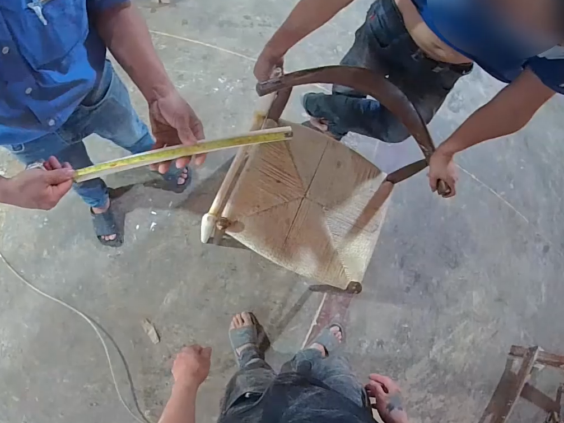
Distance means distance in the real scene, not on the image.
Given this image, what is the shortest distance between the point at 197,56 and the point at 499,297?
210.9 centimetres

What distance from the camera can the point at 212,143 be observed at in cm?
55.2

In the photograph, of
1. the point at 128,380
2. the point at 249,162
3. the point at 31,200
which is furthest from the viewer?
the point at 128,380

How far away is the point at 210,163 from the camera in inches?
56.10

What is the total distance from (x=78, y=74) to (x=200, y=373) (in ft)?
2.00

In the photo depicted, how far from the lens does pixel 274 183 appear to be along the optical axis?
3.324 feet

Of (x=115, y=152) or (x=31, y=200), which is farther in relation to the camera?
(x=115, y=152)

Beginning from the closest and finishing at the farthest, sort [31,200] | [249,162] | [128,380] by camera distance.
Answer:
[31,200] → [249,162] → [128,380]

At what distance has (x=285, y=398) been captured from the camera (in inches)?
19.10

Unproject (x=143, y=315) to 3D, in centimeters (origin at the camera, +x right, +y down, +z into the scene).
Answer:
(-57.4, 43.1, 130.3)

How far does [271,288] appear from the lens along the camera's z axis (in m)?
1.45

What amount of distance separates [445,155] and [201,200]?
3.331ft

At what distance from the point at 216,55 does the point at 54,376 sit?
5.735 ft

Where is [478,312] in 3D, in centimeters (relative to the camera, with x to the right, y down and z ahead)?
(115.3, 49.7, 167.2)

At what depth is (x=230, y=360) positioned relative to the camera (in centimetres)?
134.3

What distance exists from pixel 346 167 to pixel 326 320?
713mm

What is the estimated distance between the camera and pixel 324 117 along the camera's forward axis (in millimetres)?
1407

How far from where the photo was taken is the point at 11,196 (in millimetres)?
403

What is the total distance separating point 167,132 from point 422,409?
1760 millimetres

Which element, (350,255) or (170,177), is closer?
(350,255)

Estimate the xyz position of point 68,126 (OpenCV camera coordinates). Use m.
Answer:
(-0.429, -0.198, 0.604)

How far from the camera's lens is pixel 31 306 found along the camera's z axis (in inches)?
48.41

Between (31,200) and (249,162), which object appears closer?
(31,200)
